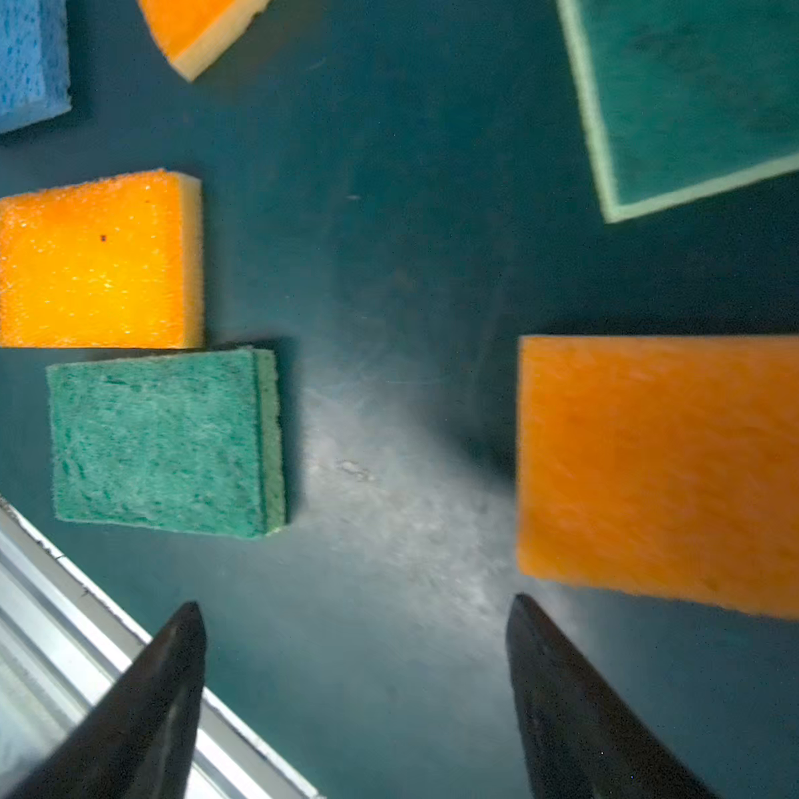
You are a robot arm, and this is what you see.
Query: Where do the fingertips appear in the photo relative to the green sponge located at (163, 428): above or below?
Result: In the photo, the fingertips are below the green sponge located at (163, 428).
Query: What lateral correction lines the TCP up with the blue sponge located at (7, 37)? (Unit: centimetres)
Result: With respect to the gripper tips, the lateral displacement of the blue sponge located at (7, 37) is 17.2 centimetres left.
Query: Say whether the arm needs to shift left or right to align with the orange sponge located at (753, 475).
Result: Relative to the end effector, the orange sponge located at (753, 475) falls on the right.
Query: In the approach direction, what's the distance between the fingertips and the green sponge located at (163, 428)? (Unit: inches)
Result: The axial distance from the jaws to the green sponge located at (163, 428) is 4.0 inches.
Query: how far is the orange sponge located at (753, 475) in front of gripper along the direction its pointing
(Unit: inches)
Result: The forward offset of the orange sponge located at (753, 475) from the gripper's fingertips along the gripper's pointing direction is 1.2 inches.
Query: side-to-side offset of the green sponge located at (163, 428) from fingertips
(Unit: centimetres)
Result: To be in line with the green sponge located at (163, 428), the fingertips should slide 8.0 centimetres left.
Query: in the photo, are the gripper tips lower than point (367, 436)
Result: Yes.
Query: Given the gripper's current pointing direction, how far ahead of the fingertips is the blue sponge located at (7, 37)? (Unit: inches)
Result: In the gripper's forward direction, the gap from the tips to the blue sponge located at (7, 37) measures 8.2 inches.
